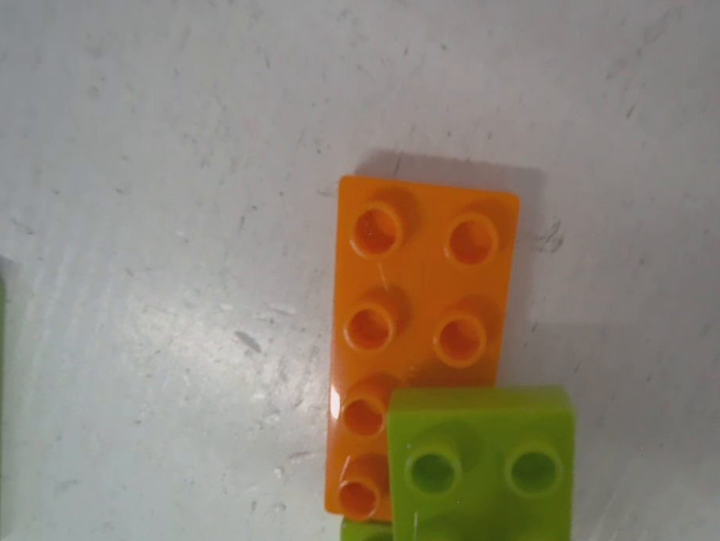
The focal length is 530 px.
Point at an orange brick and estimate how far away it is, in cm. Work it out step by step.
Pixel: (423, 268)
Edge pixels: (332, 346), (498, 363)
Span in pixels = √((498 − 332)² + (363 − 346)²) = 167 px
Actual span ≈ 3.1 cm
Distance = focal length × actual span ÷ span in pixels = 530 × 3.1 ÷ 167 = 9.8 cm
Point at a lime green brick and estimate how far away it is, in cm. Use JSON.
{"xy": [483, 473], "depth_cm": 9.3}
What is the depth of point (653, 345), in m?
0.10
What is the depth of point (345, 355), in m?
0.10
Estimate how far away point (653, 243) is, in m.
0.10
